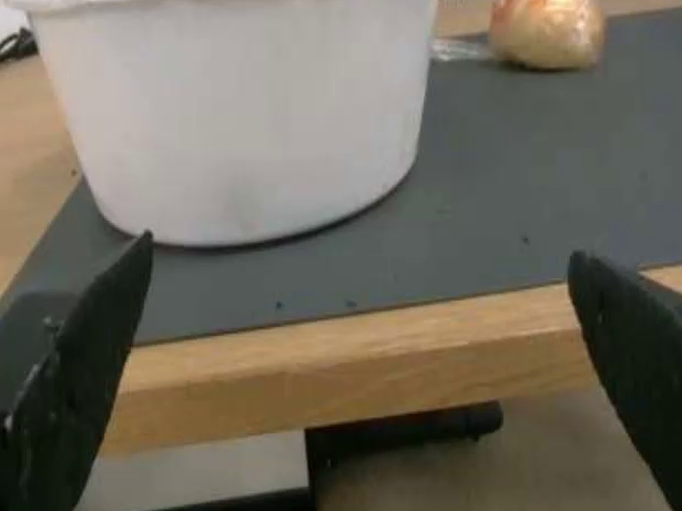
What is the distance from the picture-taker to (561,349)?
0.675 feet

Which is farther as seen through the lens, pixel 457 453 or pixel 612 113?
pixel 457 453

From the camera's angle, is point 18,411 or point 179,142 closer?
point 18,411

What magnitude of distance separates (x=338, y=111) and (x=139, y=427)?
127 mm

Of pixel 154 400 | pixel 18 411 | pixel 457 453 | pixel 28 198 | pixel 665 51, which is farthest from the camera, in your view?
pixel 457 453

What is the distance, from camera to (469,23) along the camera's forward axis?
0.597m

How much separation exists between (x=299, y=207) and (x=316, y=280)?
0.031 m

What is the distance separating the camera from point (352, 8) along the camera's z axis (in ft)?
0.714

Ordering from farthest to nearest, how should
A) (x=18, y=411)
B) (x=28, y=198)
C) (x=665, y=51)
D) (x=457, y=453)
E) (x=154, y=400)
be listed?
(x=457, y=453), (x=665, y=51), (x=28, y=198), (x=154, y=400), (x=18, y=411)

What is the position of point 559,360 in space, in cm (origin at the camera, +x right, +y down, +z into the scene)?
(8.3, 3.0, 20.8)

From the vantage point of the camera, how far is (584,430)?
128.8 cm

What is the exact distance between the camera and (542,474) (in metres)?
1.191

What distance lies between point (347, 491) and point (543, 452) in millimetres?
452

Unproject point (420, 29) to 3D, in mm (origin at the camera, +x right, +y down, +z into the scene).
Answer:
(37, -79, 255)

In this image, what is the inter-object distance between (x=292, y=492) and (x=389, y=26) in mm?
1013

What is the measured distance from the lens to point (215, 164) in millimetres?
229

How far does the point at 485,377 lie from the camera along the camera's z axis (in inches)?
8.20

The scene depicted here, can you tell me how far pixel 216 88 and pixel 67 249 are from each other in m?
0.113

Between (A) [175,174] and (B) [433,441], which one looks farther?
(B) [433,441]

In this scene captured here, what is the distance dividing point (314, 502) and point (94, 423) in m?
1.124

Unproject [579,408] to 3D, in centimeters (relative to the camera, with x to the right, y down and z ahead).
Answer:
(58.3, 28.1, 134.1)

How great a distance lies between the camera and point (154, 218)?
248 millimetres

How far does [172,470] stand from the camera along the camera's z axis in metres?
1.096
